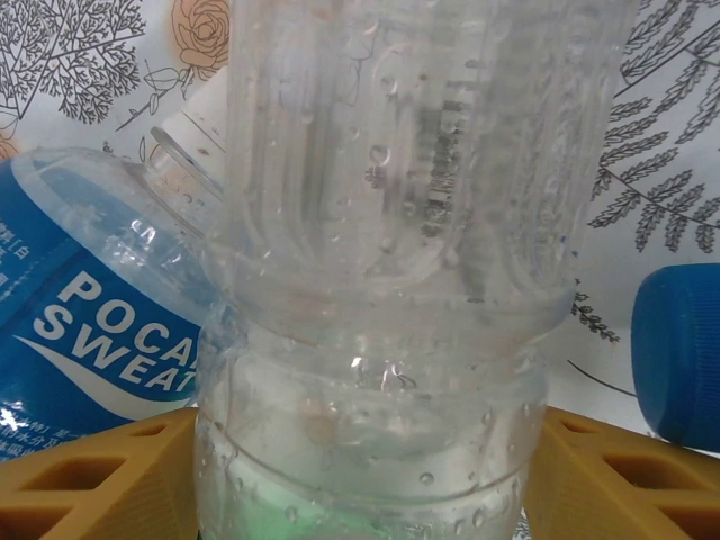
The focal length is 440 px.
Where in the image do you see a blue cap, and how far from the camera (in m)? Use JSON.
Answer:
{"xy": [681, 356], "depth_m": 0.066}

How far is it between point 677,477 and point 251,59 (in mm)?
126

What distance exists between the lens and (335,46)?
0.109 m

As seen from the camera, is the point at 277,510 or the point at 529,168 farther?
the point at 529,168

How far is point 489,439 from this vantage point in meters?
0.078

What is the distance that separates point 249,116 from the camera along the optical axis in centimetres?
11.7

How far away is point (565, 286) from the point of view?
0.102m

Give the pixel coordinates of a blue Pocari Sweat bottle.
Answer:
(90, 325)

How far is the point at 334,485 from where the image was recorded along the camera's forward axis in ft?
0.240

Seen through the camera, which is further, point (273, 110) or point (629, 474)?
point (273, 110)

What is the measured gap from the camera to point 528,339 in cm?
10.1

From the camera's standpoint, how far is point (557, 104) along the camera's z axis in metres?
0.097

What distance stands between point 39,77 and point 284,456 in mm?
146

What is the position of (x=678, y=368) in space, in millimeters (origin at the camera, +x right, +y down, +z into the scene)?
(48, 15, 67)

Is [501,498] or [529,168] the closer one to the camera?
[501,498]

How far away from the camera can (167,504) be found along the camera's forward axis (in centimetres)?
7.5

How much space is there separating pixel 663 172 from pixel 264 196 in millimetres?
91

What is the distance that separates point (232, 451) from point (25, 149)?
0.134m

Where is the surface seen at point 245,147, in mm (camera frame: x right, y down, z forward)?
(-31, -32, 118)

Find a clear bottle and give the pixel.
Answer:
[393, 225]
